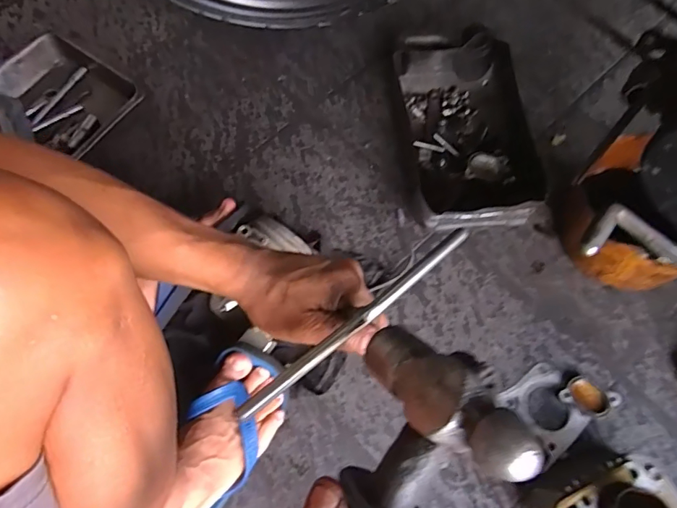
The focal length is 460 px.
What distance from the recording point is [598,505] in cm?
46.4

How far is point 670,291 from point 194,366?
25.26 inches

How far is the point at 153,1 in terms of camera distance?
84.7cm

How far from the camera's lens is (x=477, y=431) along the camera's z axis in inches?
7.62

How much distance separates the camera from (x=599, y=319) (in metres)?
0.606

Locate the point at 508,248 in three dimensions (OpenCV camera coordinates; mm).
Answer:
(241, -8, 647)

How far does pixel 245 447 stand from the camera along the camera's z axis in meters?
0.519

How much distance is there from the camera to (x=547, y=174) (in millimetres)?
689

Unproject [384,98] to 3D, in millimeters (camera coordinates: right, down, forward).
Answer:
(76, -259, 761)

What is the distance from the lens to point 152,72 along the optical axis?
791 millimetres

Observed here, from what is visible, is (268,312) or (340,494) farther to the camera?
(268,312)

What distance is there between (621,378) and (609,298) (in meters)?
0.105

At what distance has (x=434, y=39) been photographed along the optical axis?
0.694m

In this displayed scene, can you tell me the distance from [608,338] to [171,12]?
89.5cm

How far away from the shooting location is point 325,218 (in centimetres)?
67.8

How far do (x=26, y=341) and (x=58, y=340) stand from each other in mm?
13

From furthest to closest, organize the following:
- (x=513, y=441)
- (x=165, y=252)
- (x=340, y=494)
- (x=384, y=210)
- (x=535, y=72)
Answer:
(x=535, y=72) → (x=384, y=210) → (x=165, y=252) → (x=340, y=494) → (x=513, y=441)

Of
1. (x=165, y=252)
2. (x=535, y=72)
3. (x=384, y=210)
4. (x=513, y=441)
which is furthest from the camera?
(x=535, y=72)

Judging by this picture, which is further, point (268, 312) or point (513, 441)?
point (268, 312)

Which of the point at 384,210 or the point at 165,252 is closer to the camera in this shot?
the point at 165,252

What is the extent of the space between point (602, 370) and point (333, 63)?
24.63 inches

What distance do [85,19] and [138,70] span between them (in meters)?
0.176

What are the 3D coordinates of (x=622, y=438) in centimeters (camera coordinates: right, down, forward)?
(34.0, 22.0, 54.7)
